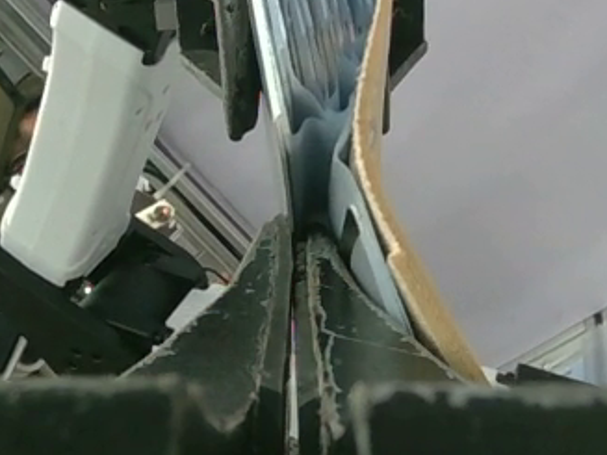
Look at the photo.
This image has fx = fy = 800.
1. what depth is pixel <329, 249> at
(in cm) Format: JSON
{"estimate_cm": 12.7}
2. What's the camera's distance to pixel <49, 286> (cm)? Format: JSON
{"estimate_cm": 46.0}
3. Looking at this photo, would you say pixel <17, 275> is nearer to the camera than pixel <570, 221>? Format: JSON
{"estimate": true}
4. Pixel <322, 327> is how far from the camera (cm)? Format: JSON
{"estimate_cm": 9.6}
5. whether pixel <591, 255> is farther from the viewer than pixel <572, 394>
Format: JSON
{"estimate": true}
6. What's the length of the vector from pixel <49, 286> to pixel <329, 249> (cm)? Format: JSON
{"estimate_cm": 36.6}
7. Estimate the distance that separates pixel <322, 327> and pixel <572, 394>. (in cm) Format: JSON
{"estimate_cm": 6.1}
